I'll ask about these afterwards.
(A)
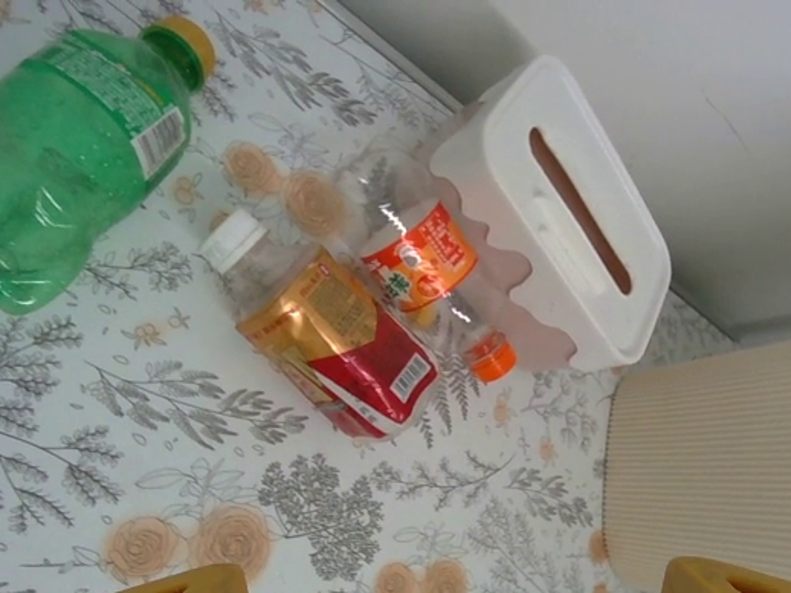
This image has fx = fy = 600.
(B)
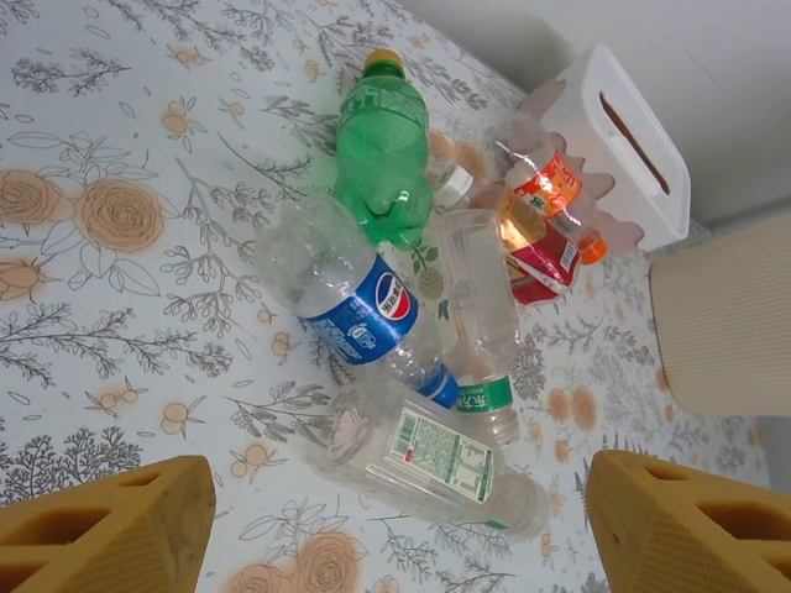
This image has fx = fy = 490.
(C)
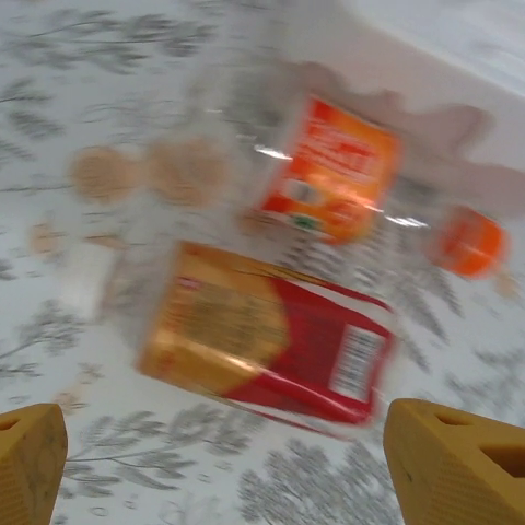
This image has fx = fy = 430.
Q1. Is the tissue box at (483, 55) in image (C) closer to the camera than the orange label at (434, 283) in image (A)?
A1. Yes

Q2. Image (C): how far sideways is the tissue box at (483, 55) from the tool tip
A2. Right: 0.095 meters

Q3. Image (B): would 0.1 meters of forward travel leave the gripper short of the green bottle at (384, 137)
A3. Yes

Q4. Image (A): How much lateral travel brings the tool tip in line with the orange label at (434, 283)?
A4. Left: 0.009 meters

